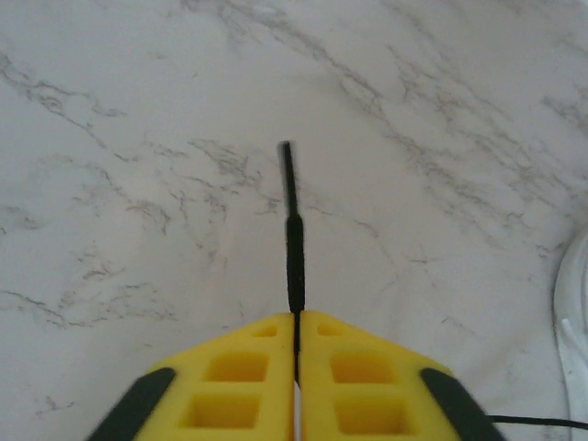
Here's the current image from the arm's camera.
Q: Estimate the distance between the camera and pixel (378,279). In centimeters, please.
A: The depth of pixel (378,279) is 22.5 centimetres.
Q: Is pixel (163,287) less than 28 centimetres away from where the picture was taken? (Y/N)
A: Y
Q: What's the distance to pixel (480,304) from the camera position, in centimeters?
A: In this image, the depth of pixel (480,304) is roughly 23.8 centimetres.
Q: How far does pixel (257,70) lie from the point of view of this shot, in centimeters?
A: The camera sees pixel (257,70) at a depth of 25.5 centimetres.
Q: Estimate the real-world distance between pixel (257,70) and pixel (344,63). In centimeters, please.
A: Measured in 3D, the distance from pixel (257,70) to pixel (344,63) is 7.1 centimetres.
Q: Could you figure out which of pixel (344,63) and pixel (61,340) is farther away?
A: Depth comparison of pixel (344,63) and pixel (61,340): the farther is pixel (344,63).
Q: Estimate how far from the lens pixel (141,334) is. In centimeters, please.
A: The depth at pixel (141,334) is 18.2 centimetres.
